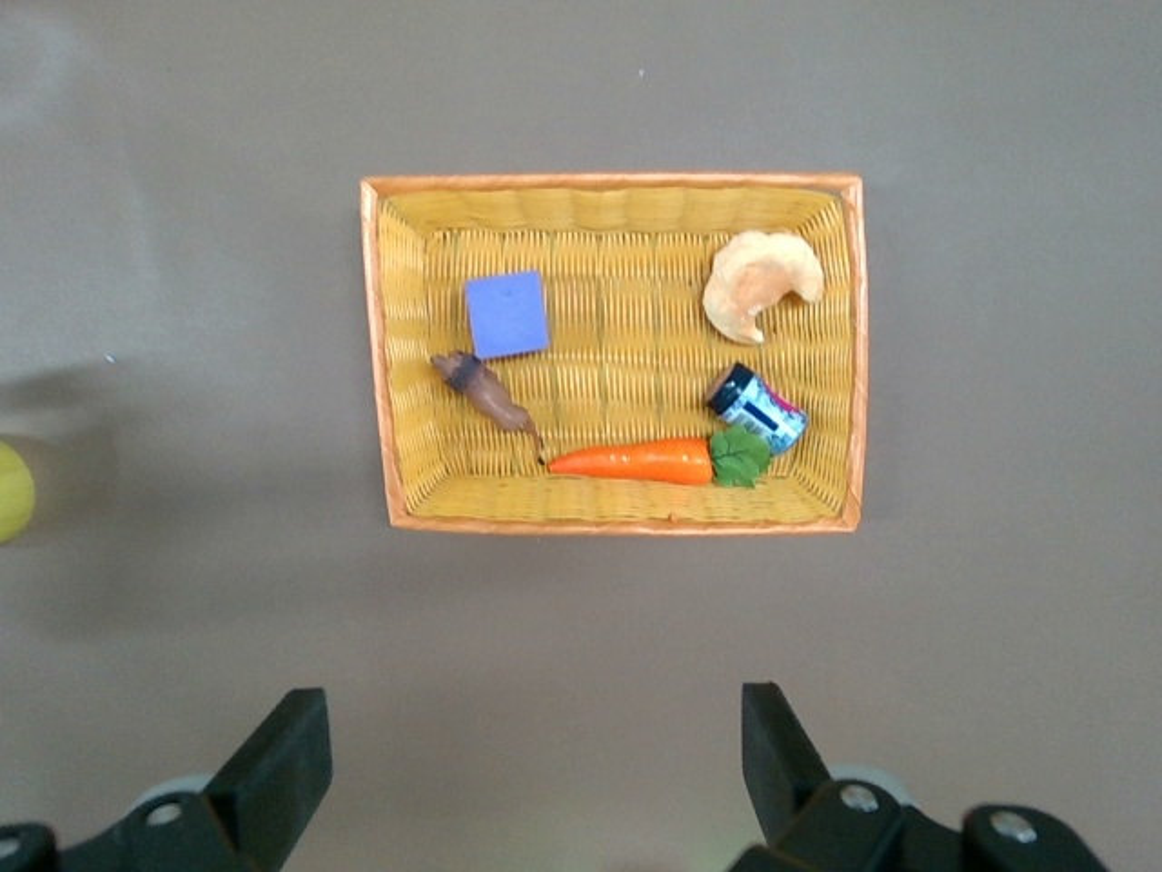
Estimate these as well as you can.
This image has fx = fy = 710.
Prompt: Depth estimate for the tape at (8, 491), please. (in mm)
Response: 631 millimeters

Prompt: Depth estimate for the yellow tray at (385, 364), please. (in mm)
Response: 568 millimeters

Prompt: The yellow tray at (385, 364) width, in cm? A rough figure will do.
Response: 40 centimeters

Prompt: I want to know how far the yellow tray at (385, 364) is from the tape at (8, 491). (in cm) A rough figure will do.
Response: 38 centimeters

